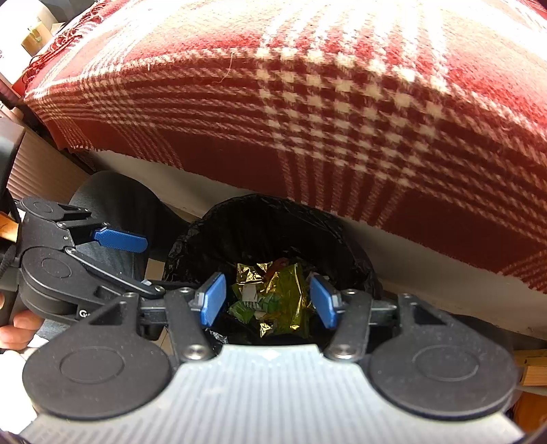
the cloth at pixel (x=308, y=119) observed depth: 4.9 inches
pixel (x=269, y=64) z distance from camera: 4.1 inches
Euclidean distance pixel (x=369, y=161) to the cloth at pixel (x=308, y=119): 1.6 inches
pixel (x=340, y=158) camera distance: 5.6 inches
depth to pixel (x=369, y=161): 5.1 inches
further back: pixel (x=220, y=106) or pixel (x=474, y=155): pixel (x=220, y=106)
